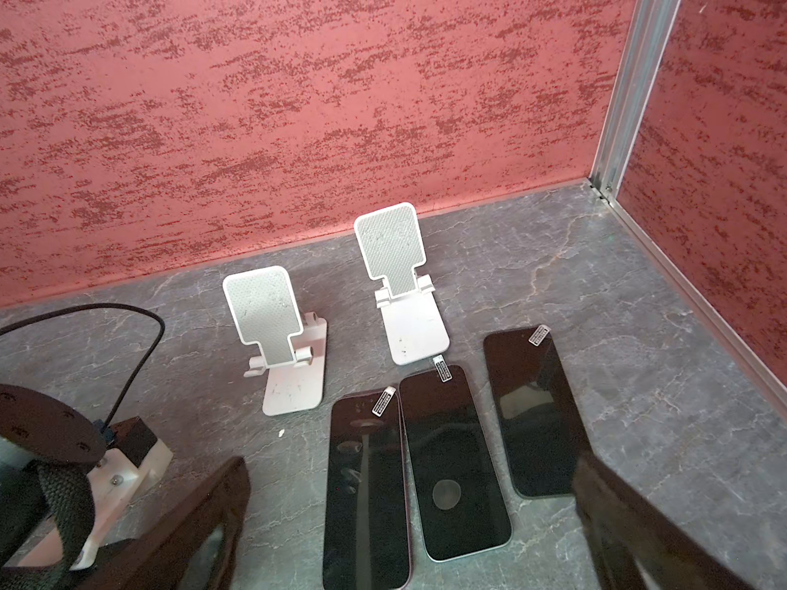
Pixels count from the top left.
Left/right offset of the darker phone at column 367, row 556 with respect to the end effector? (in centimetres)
3.1cm left
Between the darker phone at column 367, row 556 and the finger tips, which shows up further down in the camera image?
the darker phone at column 367, row 556
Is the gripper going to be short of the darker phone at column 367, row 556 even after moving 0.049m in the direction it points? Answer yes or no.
yes
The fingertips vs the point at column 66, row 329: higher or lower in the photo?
lower
